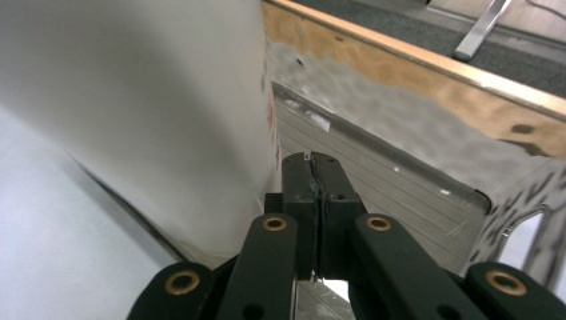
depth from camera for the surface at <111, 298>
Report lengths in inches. 6.8 inches
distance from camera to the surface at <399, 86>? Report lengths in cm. 17.5 centimetres
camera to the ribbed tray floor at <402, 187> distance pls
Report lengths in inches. 7.8 inches
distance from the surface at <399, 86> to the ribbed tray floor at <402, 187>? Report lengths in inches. 2.7 inches
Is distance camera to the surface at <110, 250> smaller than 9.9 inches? yep
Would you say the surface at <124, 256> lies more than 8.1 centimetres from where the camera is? yep
